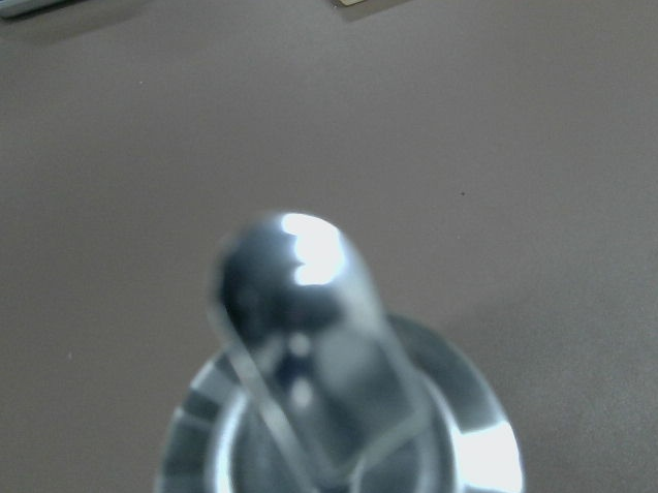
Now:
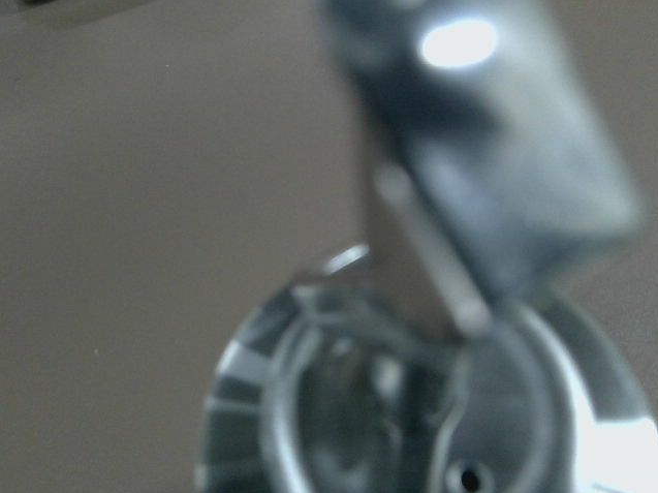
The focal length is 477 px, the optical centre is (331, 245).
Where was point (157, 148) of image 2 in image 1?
[130, 161]
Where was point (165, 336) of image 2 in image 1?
[136, 340]
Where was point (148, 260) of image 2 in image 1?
[120, 269]
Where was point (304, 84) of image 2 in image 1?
[272, 100]
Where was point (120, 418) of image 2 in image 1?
[92, 418]
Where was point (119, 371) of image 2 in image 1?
[91, 374]
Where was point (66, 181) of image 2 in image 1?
[42, 193]
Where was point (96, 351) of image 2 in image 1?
[70, 356]
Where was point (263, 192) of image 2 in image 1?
[232, 203]
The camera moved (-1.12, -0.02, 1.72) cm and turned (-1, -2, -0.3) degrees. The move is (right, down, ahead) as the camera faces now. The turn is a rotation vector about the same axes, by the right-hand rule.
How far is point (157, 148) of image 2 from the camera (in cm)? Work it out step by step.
In image 1: (130, 161)
Lens distortion: small
Corrected for the turn = (130, 161) rotated by (1, 2, 0.3) degrees = (149, 153)
Disparity in x = 149 - 157 = -8 px, too small to triangulate
Depth by eye ≈ 30.0 cm
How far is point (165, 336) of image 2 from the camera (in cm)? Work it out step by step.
In image 1: (136, 340)
Lens distortion: small
Corrected for the turn = (136, 340) rotated by (1, 2, 0.3) degrees = (155, 329)
Disparity in x = 155 - 165 = -10 px
Pixels from centre = 155 - 331 = -176 px
Depth = (focal length * move right - pixels from centre * move ahead) / disparity = (477 * (-1.12) - (-176) * 1.72) / (-10) = (-534.24 - (-302.72)) / (-10) = -231.52 / (-10) = 23.2 cm
